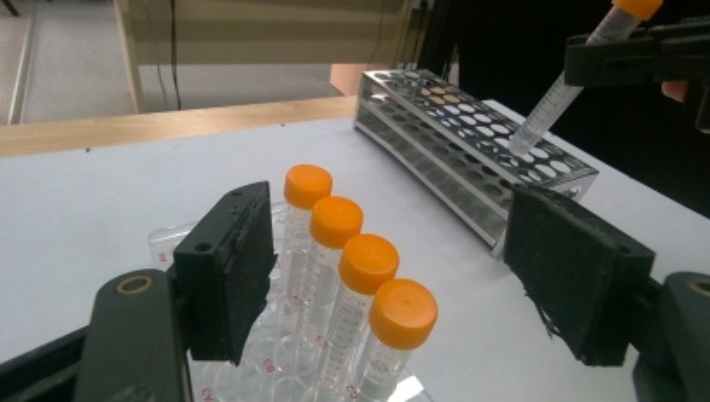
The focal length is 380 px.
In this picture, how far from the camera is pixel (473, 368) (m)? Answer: Estimated at 0.243 m.
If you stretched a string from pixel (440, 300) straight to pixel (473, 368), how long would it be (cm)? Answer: It's about 5.3 cm.
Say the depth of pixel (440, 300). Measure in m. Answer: Looks like 0.282 m.
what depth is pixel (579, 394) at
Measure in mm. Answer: 241 mm, roughly.
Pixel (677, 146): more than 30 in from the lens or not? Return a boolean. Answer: true
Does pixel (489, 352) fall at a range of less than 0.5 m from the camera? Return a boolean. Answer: true
